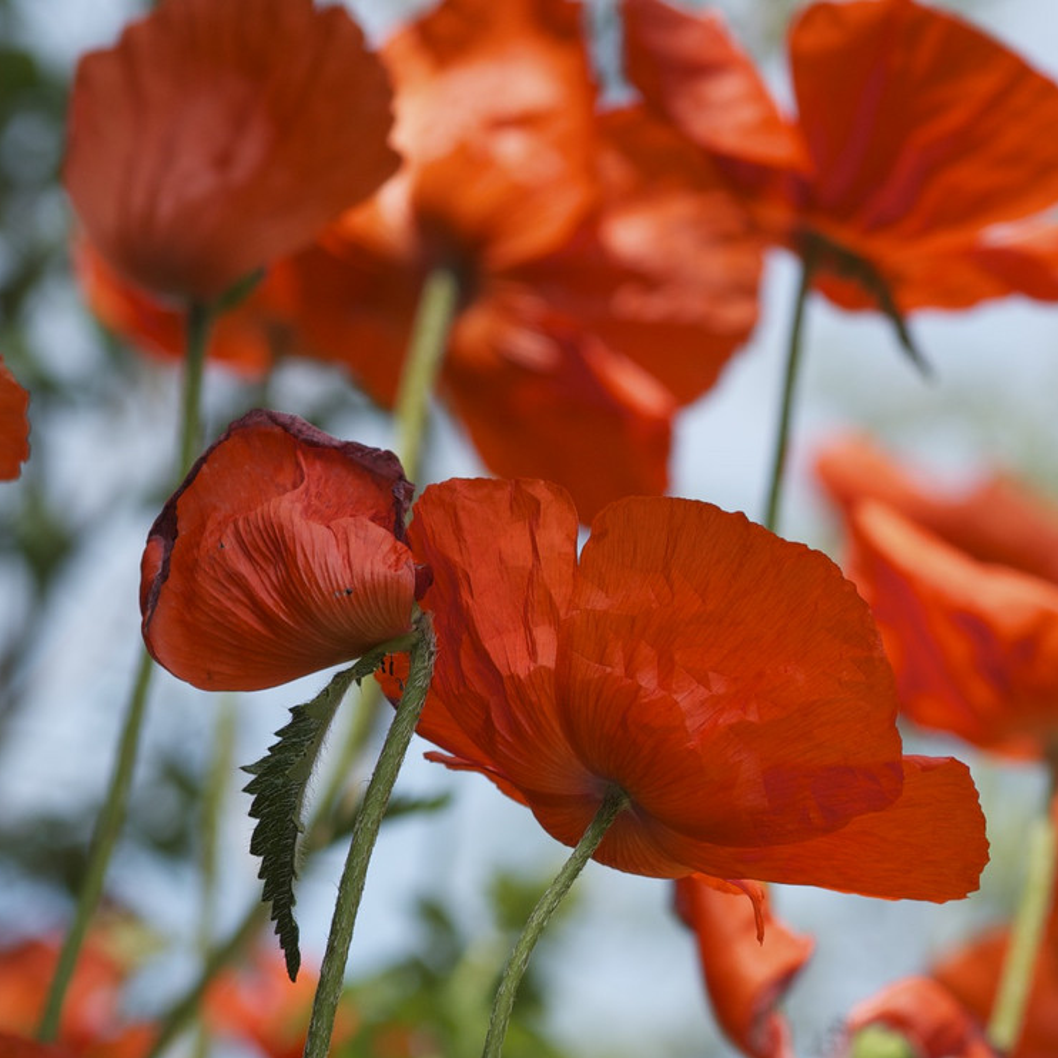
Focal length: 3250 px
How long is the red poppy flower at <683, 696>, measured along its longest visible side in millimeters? 94
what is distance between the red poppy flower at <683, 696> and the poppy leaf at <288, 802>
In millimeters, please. 61
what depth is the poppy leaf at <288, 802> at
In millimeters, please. 433
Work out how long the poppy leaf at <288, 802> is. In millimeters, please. 42
